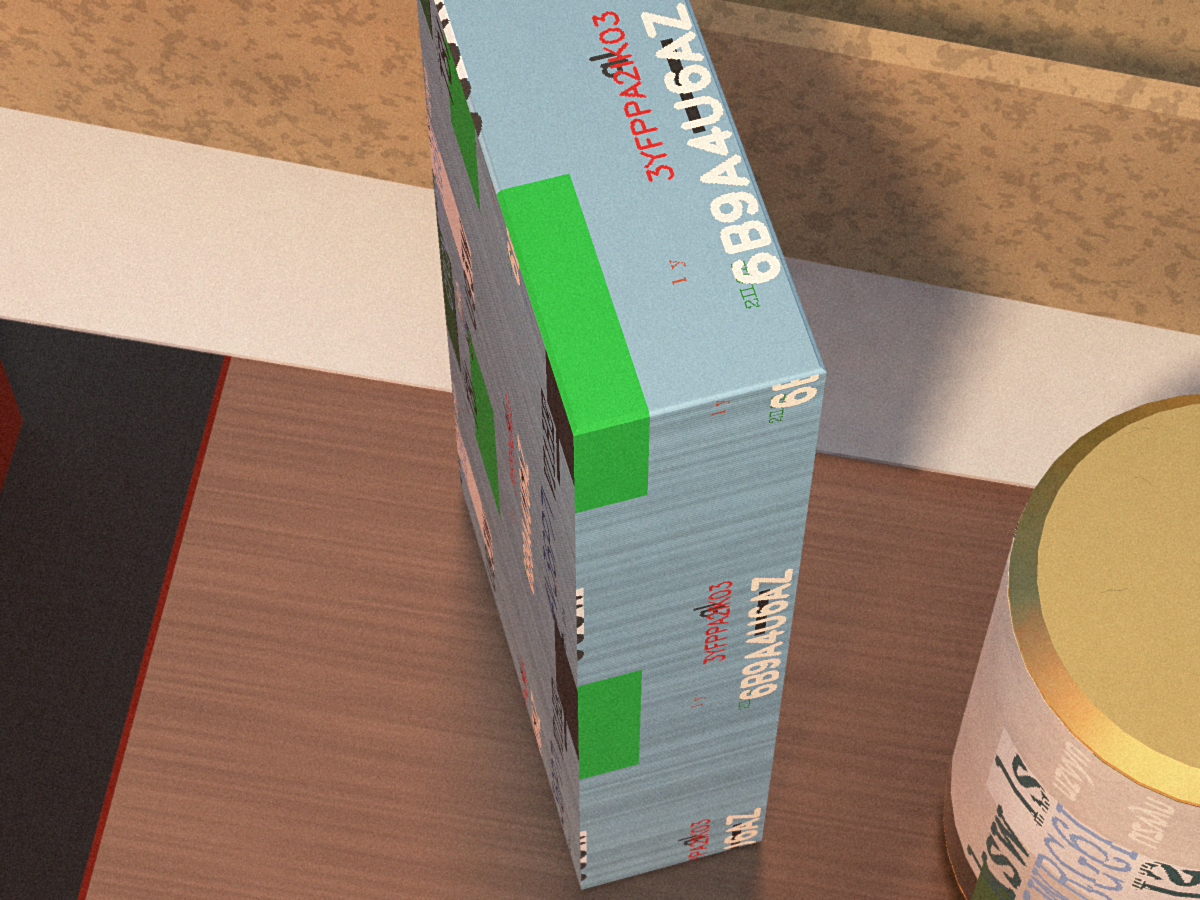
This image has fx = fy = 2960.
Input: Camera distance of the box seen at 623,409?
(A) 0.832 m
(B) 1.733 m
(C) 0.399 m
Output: (C) 0.399 m
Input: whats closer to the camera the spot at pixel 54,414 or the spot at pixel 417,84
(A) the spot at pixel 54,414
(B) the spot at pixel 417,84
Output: (B) the spot at pixel 417,84
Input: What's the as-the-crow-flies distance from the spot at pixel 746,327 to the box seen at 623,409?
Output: 0.021 m.
